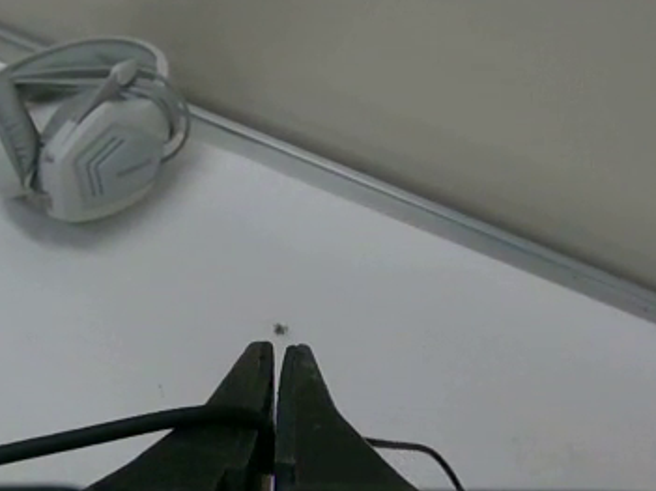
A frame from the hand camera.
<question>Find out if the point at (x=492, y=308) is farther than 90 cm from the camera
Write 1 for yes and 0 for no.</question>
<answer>0</answer>
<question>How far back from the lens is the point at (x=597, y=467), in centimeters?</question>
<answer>49.5</answer>
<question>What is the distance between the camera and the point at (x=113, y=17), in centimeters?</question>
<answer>69.0</answer>
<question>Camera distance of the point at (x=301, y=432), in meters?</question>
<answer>0.095</answer>
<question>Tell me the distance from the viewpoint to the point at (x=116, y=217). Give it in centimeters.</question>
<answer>59.9</answer>
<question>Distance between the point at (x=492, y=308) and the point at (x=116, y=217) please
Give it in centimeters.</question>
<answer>31.0</answer>
